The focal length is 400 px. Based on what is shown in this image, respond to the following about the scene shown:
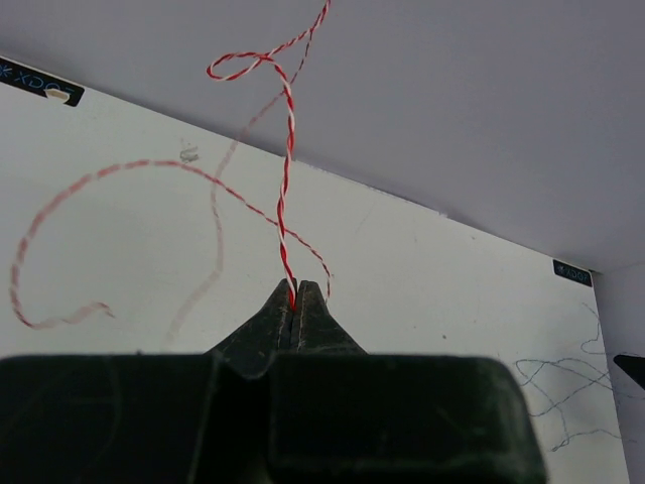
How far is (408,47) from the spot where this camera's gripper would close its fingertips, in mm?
371

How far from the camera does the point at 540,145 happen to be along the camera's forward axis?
53.0 centimetres

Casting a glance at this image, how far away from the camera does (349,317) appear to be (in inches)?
22.32

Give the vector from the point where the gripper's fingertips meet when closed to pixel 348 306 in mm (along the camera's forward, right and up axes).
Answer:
(423, 53, -70)

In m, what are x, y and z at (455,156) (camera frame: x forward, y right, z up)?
(0.575, 0.204, 0.130)

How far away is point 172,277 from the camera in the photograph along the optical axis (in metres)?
0.49

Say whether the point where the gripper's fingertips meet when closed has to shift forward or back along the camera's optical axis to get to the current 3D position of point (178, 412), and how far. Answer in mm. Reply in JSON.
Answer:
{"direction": "back", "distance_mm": 116}

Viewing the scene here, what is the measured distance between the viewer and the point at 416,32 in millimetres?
404

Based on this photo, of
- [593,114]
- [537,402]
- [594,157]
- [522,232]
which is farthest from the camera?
[522,232]

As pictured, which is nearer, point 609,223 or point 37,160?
point 37,160

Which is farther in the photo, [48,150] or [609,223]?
[609,223]

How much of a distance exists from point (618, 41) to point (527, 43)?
8.3cm

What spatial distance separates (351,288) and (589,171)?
38.3 centimetres

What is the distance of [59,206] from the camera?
1.529 ft

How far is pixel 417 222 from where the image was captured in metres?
0.68

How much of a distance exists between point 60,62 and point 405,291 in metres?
0.57

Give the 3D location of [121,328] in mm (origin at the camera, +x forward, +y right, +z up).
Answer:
(447, -220, -94)

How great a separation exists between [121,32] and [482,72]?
0.41 metres

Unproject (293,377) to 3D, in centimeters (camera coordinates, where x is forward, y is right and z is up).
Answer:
(3.5, -0.2, -1.2)

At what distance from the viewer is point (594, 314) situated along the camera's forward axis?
78.7cm

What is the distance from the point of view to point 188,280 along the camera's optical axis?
1.627 feet

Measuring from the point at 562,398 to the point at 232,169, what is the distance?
2.197ft

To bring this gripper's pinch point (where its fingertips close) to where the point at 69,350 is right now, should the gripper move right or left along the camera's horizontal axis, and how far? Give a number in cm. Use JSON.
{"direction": "left", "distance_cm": 25.8}

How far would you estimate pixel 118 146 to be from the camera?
519mm

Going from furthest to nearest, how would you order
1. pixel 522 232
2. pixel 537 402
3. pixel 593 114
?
pixel 522 232, pixel 537 402, pixel 593 114

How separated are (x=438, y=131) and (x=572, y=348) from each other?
1.655 feet

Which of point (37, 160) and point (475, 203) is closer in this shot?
point (37, 160)
